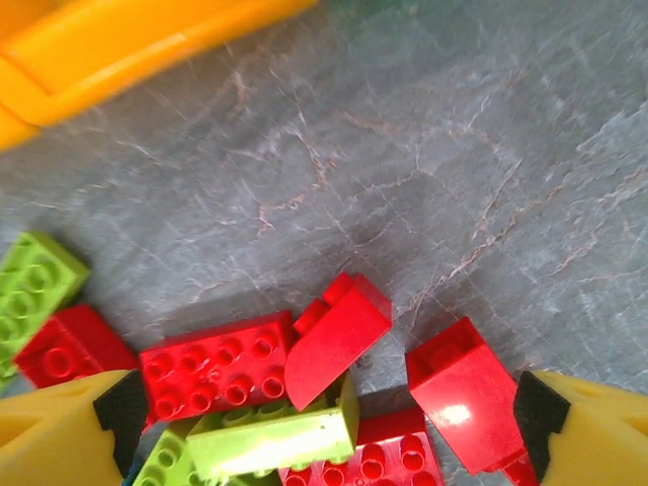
Question: With y growing downward, would a filter keeping objects whose y is smaller than the y of the red sloped brick at (x=339, y=339) keep the lime brick at (x=273, y=435)?
Answer: no

Question: Turn the image upside down: which of the lime brick at (x=273, y=435) or the red sloped brick at (x=339, y=339) would now appear higher?
Answer: the lime brick

Question: Which direction, right or left as seen by the camera, moves the red studded brick at (x=213, y=370) horizontally farther from the red sloped brick at (x=339, y=339)?
Answer: left

Question: Rotate the picture so its left edge becomes the top. Is the red studded brick at (x=213, y=370) now above or below the red sloped brick at (x=339, y=339)?
Answer: above

